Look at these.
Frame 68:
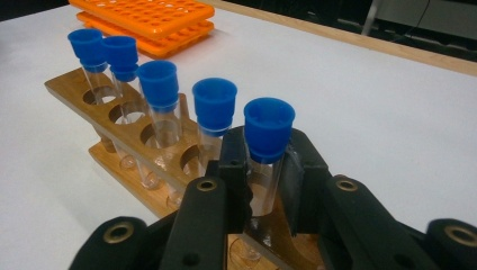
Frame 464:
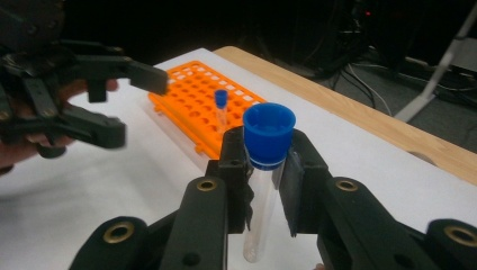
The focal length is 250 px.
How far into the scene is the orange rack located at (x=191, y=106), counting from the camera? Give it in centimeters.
Approximately 38.7 centimeters

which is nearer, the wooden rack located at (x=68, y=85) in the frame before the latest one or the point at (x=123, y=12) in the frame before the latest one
The wooden rack located at (x=68, y=85) in the frame before the latest one

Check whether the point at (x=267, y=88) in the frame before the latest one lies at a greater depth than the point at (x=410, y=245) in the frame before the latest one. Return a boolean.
True

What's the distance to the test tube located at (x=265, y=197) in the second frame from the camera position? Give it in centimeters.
Approximately 8.8 centimeters

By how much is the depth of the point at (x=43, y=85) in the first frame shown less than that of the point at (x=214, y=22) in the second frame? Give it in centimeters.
109.8 centimeters

